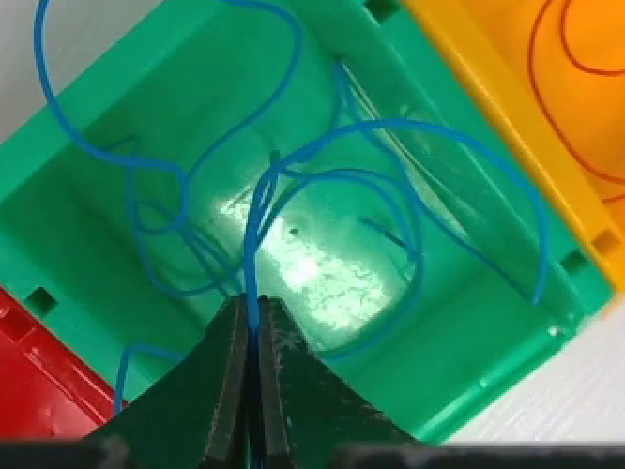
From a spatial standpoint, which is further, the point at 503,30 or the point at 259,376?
the point at 503,30

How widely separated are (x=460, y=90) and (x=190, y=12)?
70mm

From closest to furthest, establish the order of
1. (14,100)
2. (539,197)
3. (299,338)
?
(299,338)
(539,197)
(14,100)

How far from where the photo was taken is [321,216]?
0.270m

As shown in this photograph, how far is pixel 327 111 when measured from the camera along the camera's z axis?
258 millimetres

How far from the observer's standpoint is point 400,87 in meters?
0.195

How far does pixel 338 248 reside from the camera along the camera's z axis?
274 millimetres

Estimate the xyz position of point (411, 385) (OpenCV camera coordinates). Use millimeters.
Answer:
(35, 54, 267)

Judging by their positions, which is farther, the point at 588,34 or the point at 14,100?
the point at 588,34

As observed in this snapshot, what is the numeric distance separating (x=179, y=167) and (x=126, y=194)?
20 mm

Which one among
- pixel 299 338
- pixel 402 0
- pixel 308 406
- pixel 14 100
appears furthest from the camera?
pixel 14 100

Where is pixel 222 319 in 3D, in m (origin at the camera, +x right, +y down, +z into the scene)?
(-0.016, 0.015, 0.127)

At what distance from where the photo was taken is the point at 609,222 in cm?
20.3

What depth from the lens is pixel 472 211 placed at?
244mm

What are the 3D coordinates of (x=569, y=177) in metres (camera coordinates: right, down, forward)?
(0.067, -0.015, 0.197)

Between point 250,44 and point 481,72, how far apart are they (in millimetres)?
90

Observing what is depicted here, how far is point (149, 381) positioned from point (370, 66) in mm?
107

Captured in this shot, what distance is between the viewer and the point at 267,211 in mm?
263

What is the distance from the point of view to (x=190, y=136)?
251 millimetres

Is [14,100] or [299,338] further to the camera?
[14,100]

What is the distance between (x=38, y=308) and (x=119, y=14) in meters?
0.108

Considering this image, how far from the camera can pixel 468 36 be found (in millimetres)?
182

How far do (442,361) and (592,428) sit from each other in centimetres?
10.0
